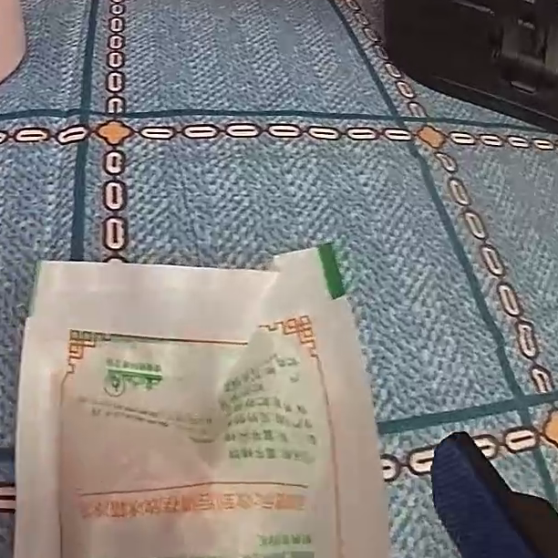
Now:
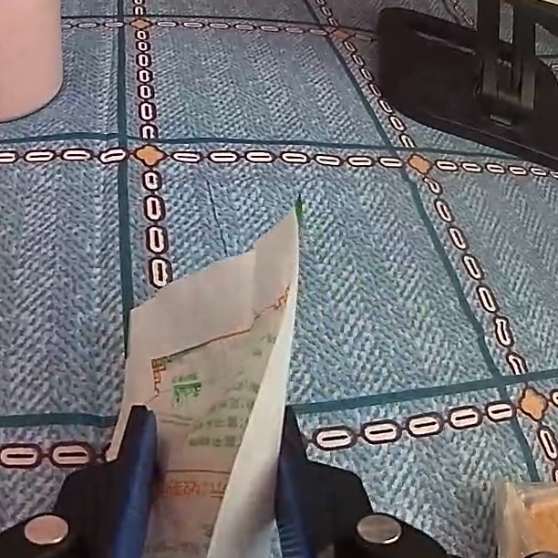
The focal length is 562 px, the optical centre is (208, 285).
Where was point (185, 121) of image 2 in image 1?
[158, 92]
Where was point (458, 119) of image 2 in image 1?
[475, 85]
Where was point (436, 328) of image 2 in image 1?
[447, 338]
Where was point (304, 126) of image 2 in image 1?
[297, 94]
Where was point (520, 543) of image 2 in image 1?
out of view
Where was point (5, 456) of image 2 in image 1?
out of view
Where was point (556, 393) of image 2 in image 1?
out of view
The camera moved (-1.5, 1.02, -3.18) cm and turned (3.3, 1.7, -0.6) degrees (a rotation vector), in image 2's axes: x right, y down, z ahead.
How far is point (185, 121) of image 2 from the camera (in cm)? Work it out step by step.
Same point in image 1: (158, 92)
Lens distortion: too large to triangulate
Depth by eye ≈ 24.8 cm
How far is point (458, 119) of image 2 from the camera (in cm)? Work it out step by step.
Same point in image 1: (475, 85)
Lens distortion: too large to triangulate
Depth by eye ≈ 26.8 cm
